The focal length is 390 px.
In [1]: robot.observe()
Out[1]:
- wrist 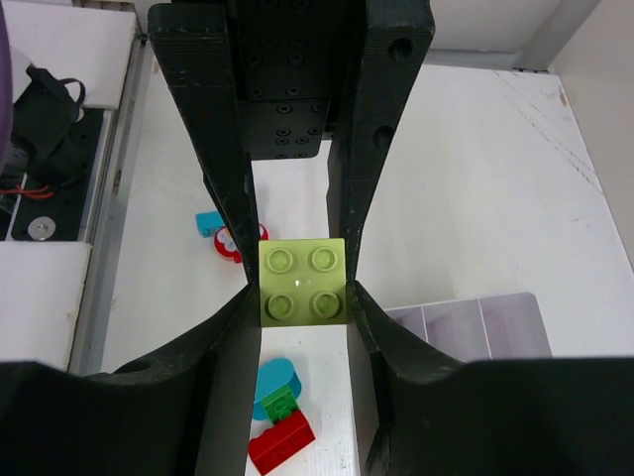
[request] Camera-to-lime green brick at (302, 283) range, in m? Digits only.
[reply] 0.143
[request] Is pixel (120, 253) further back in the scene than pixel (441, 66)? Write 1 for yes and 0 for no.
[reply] 0
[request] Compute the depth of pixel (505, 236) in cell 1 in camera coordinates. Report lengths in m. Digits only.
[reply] 0.545
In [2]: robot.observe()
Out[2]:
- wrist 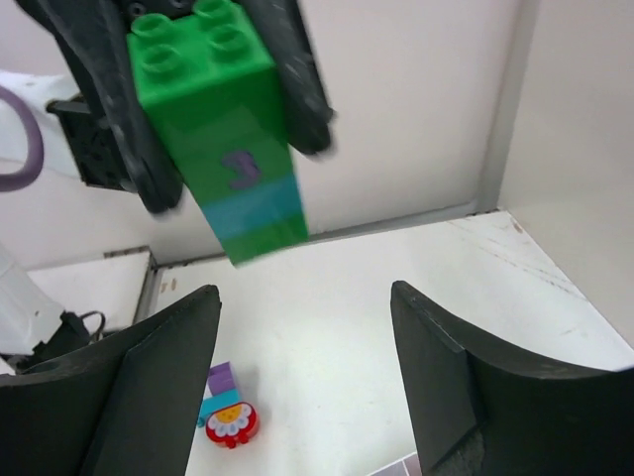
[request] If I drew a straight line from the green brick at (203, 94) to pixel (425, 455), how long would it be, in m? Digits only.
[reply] 0.107
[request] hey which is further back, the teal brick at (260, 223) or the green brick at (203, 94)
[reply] teal brick
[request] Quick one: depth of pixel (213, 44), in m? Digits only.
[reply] 0.091
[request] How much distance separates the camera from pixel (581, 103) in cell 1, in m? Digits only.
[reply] 0.642
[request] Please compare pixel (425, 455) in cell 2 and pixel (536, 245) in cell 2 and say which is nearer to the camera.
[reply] pixel (425, 455) in cell 2
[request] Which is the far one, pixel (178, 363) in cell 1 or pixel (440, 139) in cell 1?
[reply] pixel (440, 139) in cell 1
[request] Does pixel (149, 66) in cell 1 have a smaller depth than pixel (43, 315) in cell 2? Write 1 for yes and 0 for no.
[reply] 0
